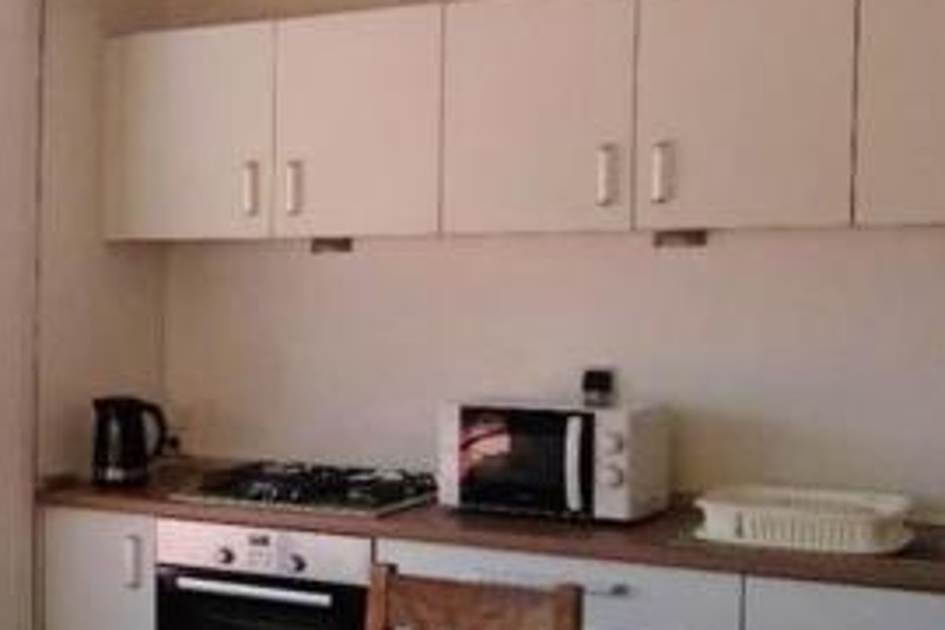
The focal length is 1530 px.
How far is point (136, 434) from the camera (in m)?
3.686
